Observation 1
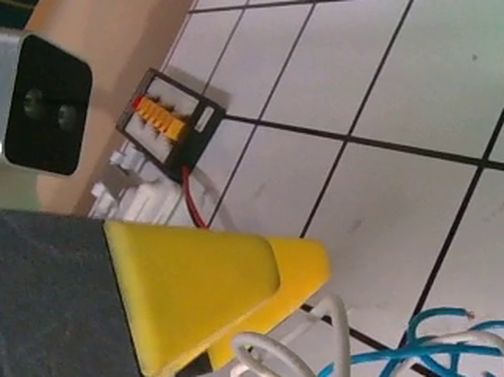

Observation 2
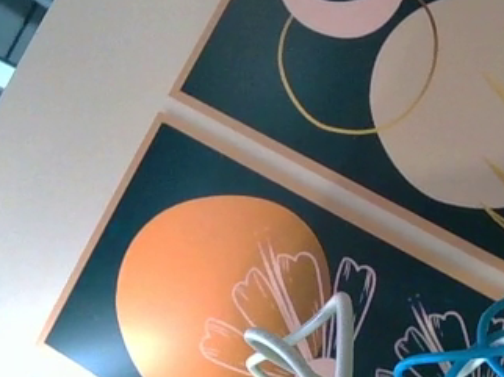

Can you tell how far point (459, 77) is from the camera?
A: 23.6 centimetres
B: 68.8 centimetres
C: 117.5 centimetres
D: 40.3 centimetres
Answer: B: 68.8 centimetres
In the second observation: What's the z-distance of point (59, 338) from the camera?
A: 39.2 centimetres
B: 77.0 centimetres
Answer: B: 77.0 centimetres
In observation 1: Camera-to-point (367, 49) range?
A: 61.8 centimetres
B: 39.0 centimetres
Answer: B: 39.0 centimetres
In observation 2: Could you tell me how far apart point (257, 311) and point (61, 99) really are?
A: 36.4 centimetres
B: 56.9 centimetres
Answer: A: 36.4 centimetres
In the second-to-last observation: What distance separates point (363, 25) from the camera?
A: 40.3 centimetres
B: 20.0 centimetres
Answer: A: 40.3 centimetres
